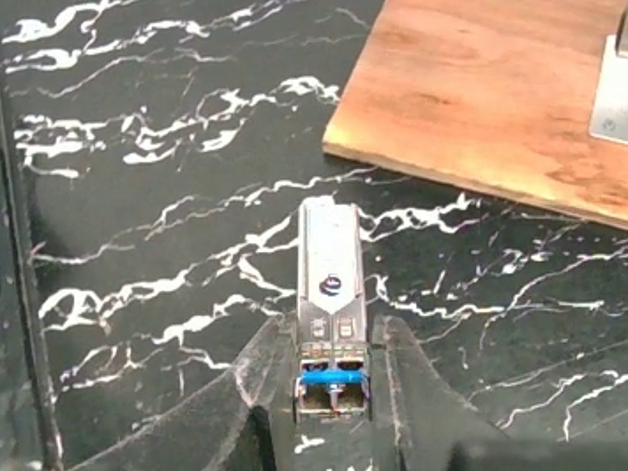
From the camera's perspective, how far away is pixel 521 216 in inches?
19.31

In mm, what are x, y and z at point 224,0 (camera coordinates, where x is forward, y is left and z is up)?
(618, 70, 187)

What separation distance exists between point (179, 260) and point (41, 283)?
86mm

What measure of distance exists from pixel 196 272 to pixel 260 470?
40.5cm

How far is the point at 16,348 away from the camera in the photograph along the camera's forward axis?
46.9 centimetres

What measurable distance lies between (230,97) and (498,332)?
10.15 inches

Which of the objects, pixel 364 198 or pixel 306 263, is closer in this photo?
pixel 306 263

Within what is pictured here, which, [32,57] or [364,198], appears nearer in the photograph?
[364,198]

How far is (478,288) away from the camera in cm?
46.6

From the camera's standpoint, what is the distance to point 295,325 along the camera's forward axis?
14.0 centimetres

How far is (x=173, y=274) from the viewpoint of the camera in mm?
487

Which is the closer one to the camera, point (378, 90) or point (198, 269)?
point (198, 269)

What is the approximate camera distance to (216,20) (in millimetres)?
607

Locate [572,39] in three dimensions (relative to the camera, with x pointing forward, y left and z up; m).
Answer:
(0.554, -0.192, 0.145)

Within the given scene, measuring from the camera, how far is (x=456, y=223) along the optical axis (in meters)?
0.492

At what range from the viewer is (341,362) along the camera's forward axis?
0.137m

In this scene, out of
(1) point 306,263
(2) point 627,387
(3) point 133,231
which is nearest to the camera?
(1) point 306,263

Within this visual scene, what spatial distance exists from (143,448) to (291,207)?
0.425 m

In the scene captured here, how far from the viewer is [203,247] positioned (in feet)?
1.624

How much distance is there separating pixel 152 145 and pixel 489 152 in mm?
232

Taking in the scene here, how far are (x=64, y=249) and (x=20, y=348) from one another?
6.9cm

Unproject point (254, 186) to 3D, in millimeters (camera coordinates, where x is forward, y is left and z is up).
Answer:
(518, 38, 33)

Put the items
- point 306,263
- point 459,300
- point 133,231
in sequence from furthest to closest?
point 133,231, point 459,300, point 306,263
